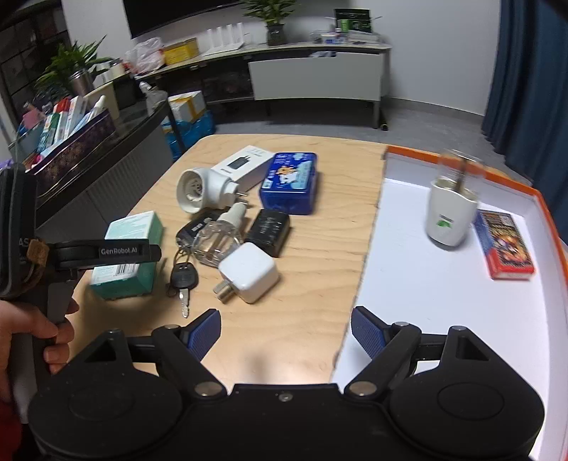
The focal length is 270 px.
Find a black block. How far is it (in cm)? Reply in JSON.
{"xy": [267, 231], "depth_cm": 25.5}
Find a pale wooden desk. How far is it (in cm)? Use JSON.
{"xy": [312, 255], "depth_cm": 25.6}
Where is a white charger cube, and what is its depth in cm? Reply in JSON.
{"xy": [248, 271], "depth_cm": 21.8}
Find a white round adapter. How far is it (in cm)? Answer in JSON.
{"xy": [202, 190], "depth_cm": 27.6}
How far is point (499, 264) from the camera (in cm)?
19.8
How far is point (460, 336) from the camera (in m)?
0.075
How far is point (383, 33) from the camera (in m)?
1.013
